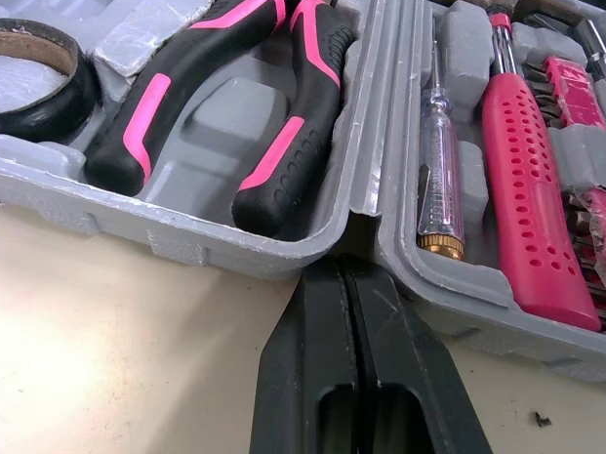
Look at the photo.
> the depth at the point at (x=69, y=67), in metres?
0.10 m.
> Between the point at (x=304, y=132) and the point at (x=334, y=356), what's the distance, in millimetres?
56 mm.
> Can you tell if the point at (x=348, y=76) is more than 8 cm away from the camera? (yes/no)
Yes.
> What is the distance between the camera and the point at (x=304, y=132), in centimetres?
9 cm.
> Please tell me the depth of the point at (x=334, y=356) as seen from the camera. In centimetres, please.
6 cm.
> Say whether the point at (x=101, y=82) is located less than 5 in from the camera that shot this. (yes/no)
Yes.
